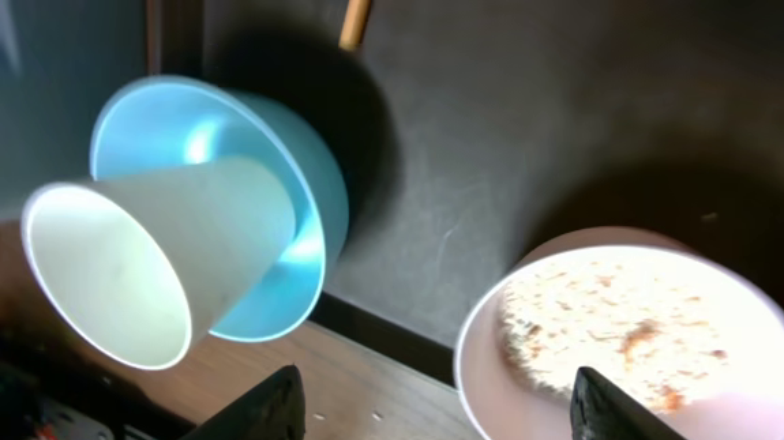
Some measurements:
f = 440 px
The cup, when compared with the round white bowl @ x=743, y=424 in the photo, sits on the left.
Toward the cup, the round white bowl @ x=743, y=424 must move in the image in this vertical direction: up.
